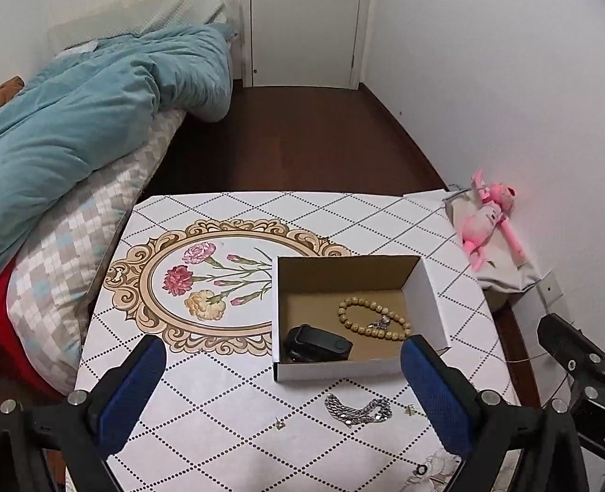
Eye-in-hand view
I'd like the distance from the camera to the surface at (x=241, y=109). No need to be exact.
169 centimetres from the camera.

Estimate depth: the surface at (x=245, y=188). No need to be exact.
The camera is 117 centimetres from the surface at (x=245, y=188).

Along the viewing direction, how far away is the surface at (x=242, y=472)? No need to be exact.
Depth: 21 centimetres.

